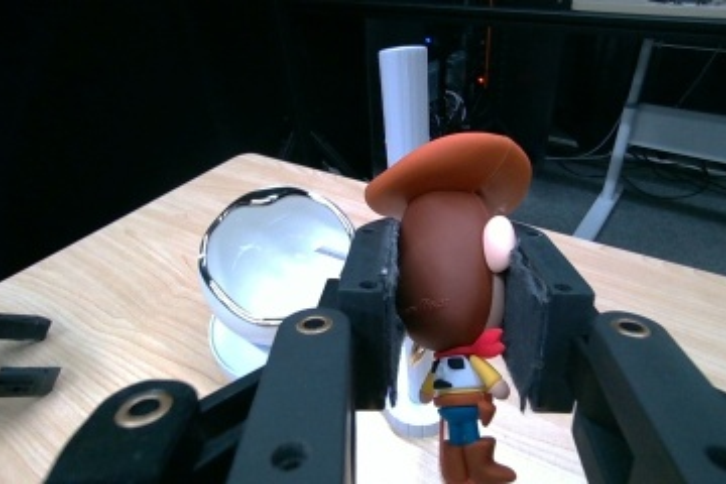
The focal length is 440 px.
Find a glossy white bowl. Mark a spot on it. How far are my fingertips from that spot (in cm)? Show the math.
Where the fingertips would meet: pixel (445, 267), depth ≈ 11.2 cm
Glossy white bowl: pixel (277, 243), depth ≈ 40.6 cm
Forward = object depth - fingertip depth = 40.6 - 11.2 = 29.4 cm
Right of the fingertips ≈ -13.2 cm
Down from the fingertips ≈ -0.5 cm
Straight-line distance = √(forward² + right² + down²) = √(29.4² + (-13.2)² + (-0.5)²) = 32.2 cm
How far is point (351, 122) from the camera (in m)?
1.651
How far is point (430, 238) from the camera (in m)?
0.095
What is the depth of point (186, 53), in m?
1.204
